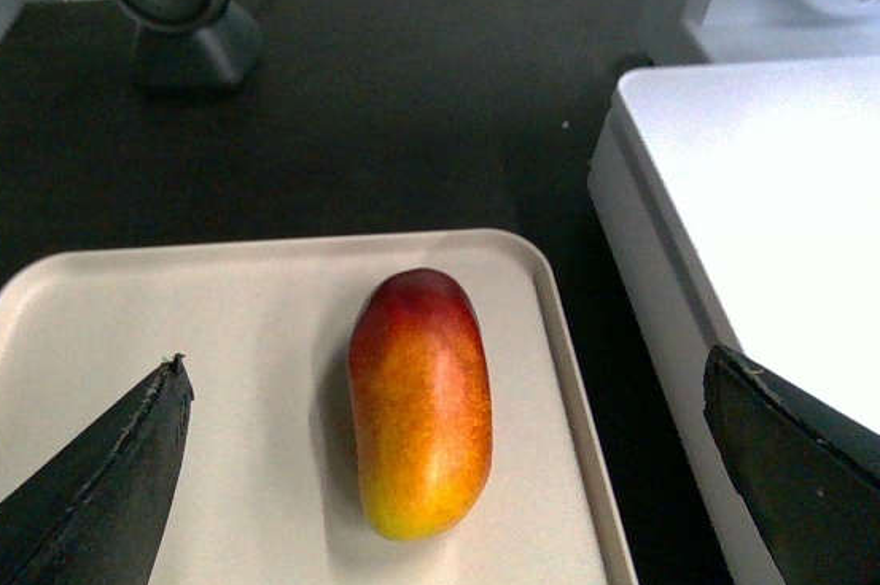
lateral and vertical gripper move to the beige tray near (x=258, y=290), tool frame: 3 inches to the left, 6 inches down.
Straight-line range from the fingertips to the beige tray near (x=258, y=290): 10 inches.
